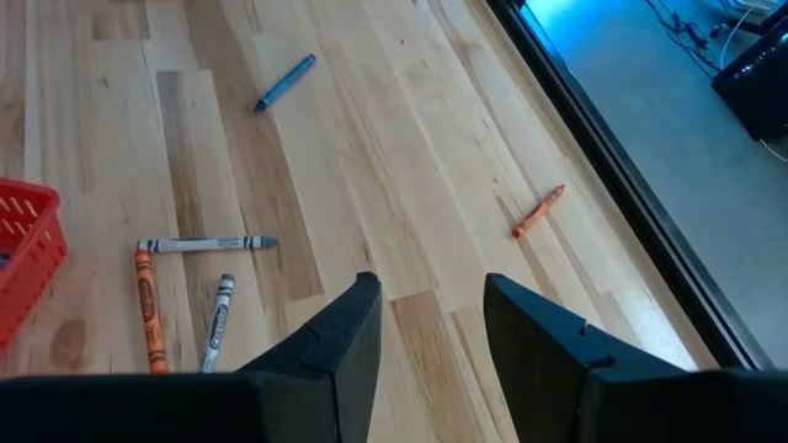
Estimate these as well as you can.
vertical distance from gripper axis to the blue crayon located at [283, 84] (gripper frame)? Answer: 4.6 cm up
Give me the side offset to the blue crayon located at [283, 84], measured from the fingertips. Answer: 12.1 cm to the left
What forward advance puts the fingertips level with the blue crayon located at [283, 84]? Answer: 29.5 cm
